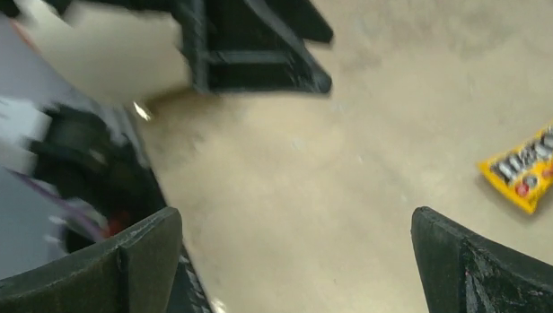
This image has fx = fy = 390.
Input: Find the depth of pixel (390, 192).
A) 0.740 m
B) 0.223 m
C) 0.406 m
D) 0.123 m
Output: C
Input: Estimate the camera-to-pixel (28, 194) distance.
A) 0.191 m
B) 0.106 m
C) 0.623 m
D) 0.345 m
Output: C
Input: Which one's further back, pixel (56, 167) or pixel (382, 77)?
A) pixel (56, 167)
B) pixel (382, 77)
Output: B
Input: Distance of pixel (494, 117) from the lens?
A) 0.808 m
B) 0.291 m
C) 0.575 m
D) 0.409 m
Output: D
